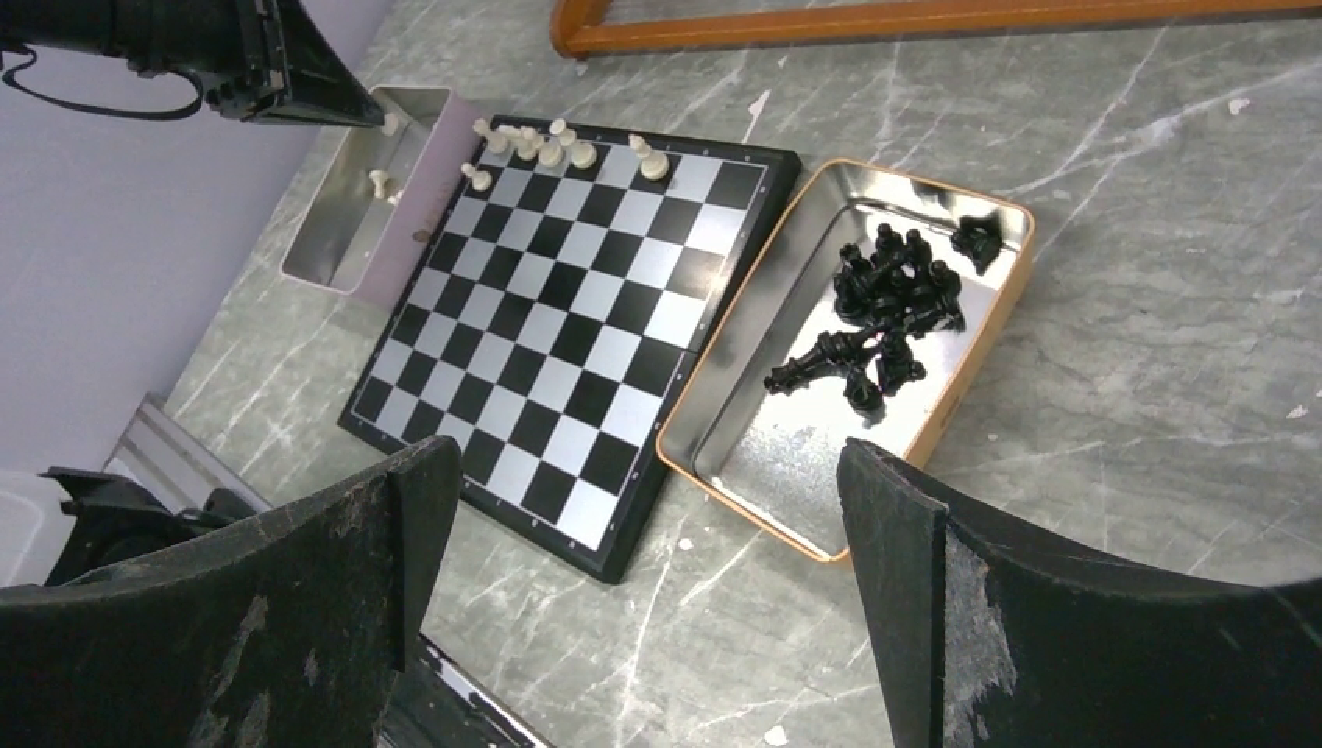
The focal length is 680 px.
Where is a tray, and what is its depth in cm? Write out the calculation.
Pixel: (755, 443)
Edges: (751, 519), (941, 184)
Apparent span = sqrt((941 - 751)^2 + (519 - 184)^2) = 385 px
True span ≈ 20.4 cm
Depth = focal length * true span / apparent span = 680 * 20.4 / 385 = 36.0 cm
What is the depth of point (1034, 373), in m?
0.33
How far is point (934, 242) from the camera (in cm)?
37.4
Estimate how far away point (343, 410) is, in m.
0.53
